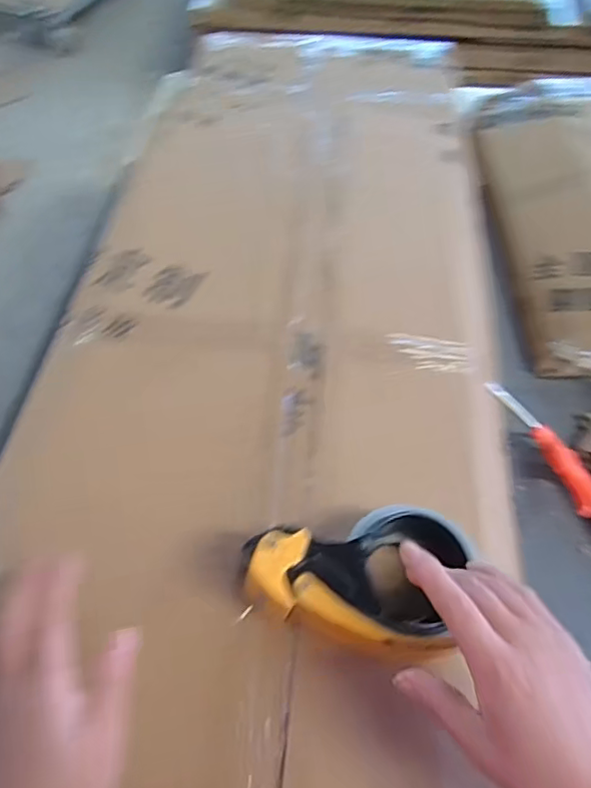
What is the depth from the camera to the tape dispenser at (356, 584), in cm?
40.3
